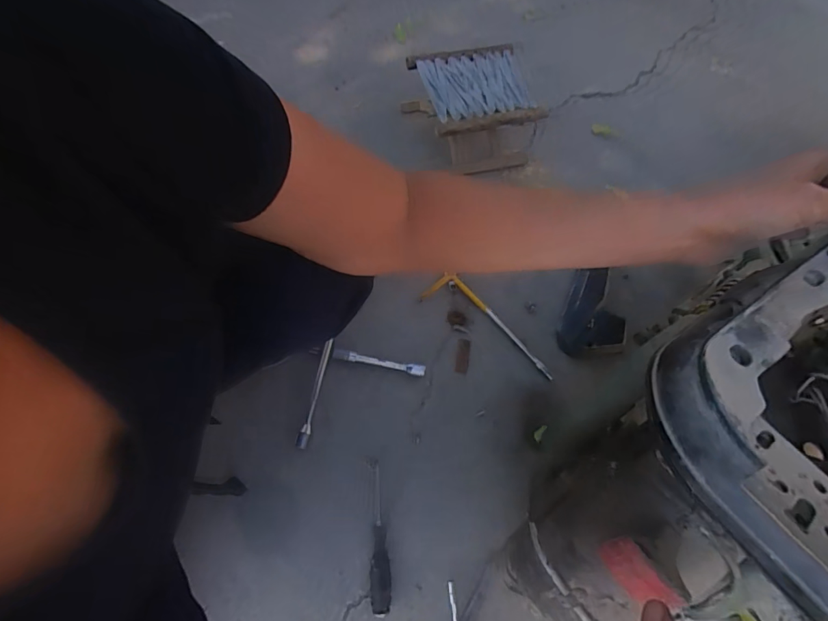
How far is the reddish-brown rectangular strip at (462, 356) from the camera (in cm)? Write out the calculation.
Edge pixels: (464, 338), (460, 374)
Physical span parallel to the image plane ≈ 6.7 cm
Span in the image = sqrt((464 - 460)^2 + (374 - 338)^2) = 36 px
Focal length ≈ 440 px
Depth = focal length * physical span / span in the image = 440 * 6.7 / 36 = 81.9 cm
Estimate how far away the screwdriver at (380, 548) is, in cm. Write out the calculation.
Edge pixels: (376, 461), (375, 616)
Physical span parallel to the image plane ≈ 23.7 cm
Span in the image = sqrt((376 - 375)^2 + (616 - 461)^2) = 155 px
Depth = focal length * physical span / span in the image = 440 * 23.7 / 155 = 67.3 cm
